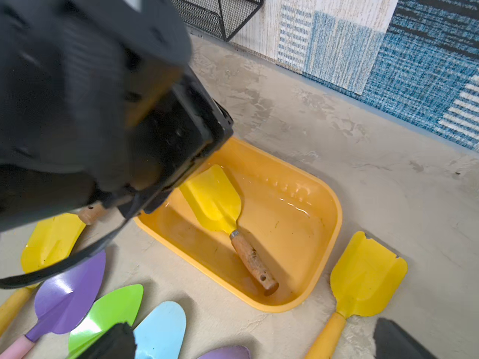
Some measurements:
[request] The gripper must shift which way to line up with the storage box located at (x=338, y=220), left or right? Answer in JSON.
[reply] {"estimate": "right"}
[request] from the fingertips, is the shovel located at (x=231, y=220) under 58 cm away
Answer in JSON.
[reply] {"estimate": true}
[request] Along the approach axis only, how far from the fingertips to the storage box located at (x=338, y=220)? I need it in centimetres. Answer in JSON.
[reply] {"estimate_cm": 20}
